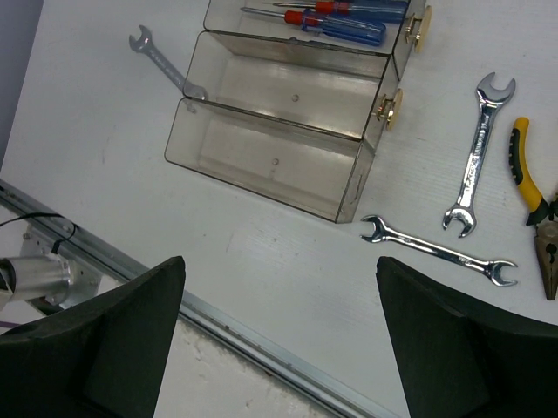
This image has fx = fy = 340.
Which vertical direction in the frame gets the pliers located at (543, 212) over to the blue-handled screwdriver located at (364, 32)?
Answer:
Up
Please say whether the blue-handled screwdriver located at (364, 32) appears left or right of the pliers located at (543, 212) in the photo.
Answer:
Left
